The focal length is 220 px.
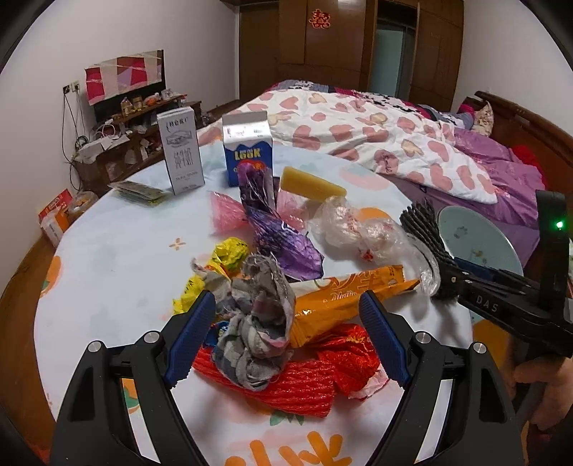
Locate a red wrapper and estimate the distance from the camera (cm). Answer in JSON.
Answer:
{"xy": [308, 380], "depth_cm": 12.0}

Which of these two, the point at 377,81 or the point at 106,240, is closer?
the point at 106,240

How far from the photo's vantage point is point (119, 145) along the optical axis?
4.005 feet

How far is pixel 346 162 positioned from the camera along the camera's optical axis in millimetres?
389

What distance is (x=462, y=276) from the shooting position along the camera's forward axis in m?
0.15

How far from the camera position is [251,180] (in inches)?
9.06

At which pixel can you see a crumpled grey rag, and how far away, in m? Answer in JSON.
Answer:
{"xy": [255, 333], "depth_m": 0.110}

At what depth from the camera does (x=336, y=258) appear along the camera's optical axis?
0.24m

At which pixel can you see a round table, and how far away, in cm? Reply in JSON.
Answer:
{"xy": [107, 258], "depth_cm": 21.7}

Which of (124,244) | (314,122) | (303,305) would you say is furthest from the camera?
(314,122)

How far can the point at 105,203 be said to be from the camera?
0.29 m

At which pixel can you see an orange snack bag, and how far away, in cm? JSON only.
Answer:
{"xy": [344, 298], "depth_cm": 16.5}

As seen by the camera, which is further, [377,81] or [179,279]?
[377,81]

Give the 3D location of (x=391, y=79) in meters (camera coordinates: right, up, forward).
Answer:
(1.872, 2.787, 2.887)

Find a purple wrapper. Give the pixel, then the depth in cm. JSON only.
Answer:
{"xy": [279, 237], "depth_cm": 20.4}

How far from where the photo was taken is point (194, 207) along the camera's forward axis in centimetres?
29.8

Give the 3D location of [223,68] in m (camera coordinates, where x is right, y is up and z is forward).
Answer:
(-1.067, 2.814, 2.837)

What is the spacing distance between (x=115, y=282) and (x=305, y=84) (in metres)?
2.06

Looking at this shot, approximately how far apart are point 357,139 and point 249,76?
365.2cm

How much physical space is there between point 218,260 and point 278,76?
3812 millimetres

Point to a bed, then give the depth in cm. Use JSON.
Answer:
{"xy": [394, 136], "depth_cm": 77.3}

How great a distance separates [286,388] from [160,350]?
9.1 centimetres

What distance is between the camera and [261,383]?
0.11 m
